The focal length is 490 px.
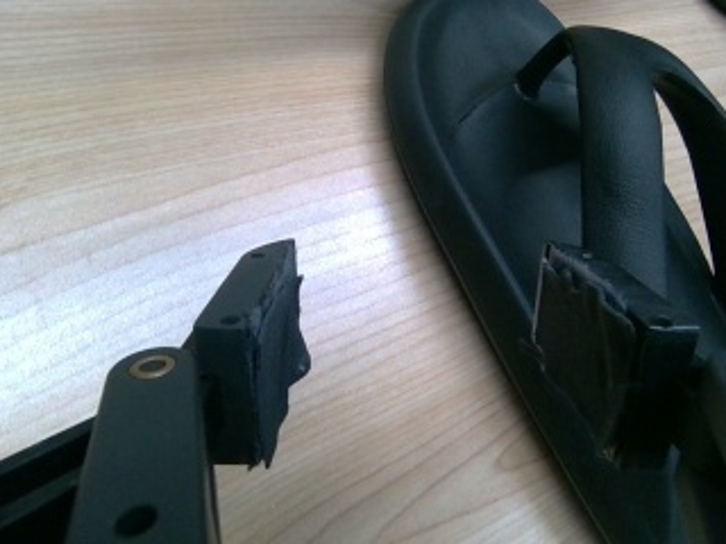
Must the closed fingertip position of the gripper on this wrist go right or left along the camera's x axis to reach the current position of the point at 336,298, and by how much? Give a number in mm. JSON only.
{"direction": "left", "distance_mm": 20}

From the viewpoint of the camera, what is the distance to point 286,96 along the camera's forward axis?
0.605ft

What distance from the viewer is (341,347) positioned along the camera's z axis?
0.523 ft

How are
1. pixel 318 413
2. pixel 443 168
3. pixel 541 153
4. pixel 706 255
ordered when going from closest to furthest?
pixel 318 413
pixel 443 168
pixel 541 153
pixel 706 255

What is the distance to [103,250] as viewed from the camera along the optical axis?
5.67 inches

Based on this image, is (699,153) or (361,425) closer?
(361,425)

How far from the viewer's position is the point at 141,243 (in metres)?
0.149

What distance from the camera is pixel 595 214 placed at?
153 mm

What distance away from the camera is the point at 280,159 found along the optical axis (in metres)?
0.175

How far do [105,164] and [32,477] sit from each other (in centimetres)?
11.5

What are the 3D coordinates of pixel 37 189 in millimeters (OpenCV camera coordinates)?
(-95, -24, 143)

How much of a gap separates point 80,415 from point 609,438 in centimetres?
12.5

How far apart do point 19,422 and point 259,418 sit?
8.7 centimetres

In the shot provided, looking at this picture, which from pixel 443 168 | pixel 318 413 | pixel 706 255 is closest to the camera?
pixel 318 413

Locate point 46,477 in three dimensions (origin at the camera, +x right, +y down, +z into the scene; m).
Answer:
(-0.041, 0.026, 0.063)

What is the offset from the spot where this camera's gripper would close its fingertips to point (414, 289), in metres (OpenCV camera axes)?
(0.007, 0.000, 0.064)

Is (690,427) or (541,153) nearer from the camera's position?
(690,427)

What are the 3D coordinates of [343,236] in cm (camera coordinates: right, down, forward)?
(-0.7, -1.2, 17.3)

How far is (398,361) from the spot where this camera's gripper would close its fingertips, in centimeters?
5.7

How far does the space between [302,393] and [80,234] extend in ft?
0.264

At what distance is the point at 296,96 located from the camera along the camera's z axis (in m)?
0.186

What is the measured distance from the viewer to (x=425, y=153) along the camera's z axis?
176mm

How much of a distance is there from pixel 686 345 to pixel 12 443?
0.147m

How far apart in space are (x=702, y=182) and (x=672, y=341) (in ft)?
0.514

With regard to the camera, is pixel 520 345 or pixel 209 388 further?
pixel 520 345

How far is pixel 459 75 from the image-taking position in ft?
0.647

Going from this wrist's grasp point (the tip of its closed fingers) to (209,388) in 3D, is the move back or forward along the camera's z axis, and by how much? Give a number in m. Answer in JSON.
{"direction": "back", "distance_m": 0.041}
